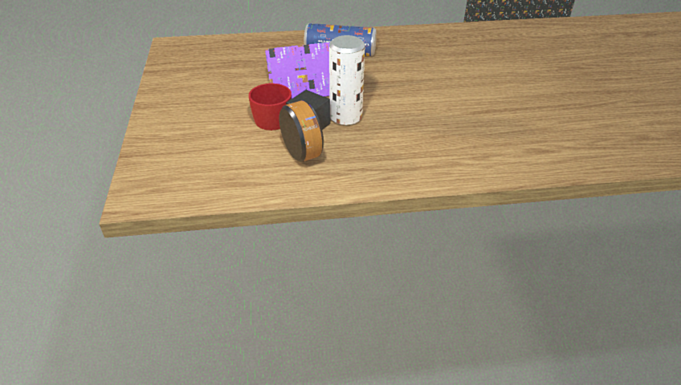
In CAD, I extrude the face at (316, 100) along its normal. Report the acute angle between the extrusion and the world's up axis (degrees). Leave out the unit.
0

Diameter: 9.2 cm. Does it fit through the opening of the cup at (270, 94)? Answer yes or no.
No

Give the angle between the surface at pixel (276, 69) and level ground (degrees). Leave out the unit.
55

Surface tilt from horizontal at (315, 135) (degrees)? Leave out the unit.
67

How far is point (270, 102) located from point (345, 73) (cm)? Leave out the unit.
15.4

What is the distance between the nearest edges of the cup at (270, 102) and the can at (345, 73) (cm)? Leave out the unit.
6.0

